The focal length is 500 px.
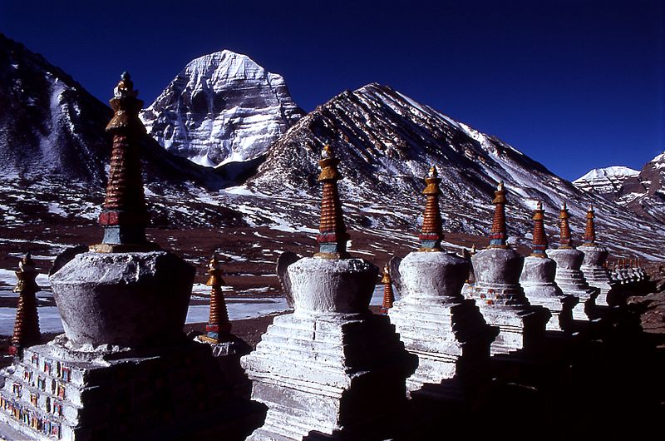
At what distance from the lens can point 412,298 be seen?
526cm

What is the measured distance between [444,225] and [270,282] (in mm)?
31710

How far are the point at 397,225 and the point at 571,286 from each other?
4001 centimetres

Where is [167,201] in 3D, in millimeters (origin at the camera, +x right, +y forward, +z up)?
(-16042, 48156, 1818)

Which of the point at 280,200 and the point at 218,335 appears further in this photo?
the point at 280,200

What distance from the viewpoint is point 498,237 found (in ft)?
21.5

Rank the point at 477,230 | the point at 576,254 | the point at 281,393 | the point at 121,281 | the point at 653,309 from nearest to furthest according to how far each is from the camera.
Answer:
the point at 121,281, the point at 281,393, the point at 576,254, the point at 653,309, the point at 477,230

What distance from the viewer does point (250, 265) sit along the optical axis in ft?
89.2

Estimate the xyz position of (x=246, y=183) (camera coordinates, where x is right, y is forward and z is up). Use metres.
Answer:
(-11.38, 65.50, 4.89)

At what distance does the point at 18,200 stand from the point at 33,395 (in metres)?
44.3

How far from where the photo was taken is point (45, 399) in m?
2.70

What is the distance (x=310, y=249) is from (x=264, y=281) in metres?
10.00

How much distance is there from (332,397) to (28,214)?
134ft

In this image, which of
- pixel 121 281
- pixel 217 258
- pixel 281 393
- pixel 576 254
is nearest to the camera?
pixel 121 281

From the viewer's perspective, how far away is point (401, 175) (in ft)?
238

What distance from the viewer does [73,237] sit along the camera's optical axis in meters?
31.4

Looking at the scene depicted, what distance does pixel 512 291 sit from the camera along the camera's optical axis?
21.1 ft

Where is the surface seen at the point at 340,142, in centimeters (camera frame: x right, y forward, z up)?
(124, 7762, 1218)

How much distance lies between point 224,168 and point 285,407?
253 feet

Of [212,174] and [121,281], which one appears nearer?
[121,281]

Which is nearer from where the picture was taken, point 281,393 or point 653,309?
point 281,393

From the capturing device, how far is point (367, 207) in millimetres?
56031

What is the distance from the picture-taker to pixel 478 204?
2584 inches
